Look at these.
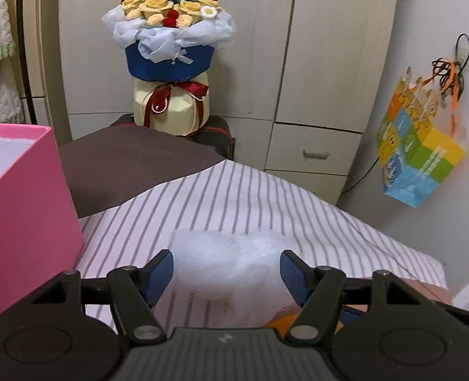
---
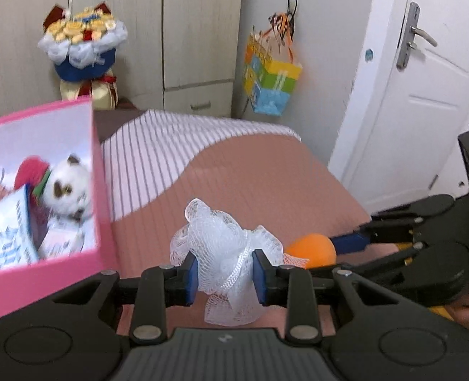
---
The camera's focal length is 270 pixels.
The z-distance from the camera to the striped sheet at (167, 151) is 41.5 centimeters.
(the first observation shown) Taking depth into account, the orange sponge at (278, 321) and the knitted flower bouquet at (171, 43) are 46.3 centimeters apart.
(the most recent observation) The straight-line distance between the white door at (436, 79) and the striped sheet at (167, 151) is 97.1 centimeters.
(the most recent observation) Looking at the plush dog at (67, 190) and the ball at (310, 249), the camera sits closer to the ball.
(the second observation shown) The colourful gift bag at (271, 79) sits 76.5 centimeters from the camera.
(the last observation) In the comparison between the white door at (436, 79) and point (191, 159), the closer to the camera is point (191, 159).
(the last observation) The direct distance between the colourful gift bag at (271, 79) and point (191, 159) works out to 48.9 centimeters.
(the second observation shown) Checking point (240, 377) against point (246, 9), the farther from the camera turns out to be point (246, 9).
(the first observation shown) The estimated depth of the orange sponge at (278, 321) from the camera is 16.7 centimeters.
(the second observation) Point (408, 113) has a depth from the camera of 76.8 centimeters.
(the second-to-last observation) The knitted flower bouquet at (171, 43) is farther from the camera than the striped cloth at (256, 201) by 13.3 centimeters.
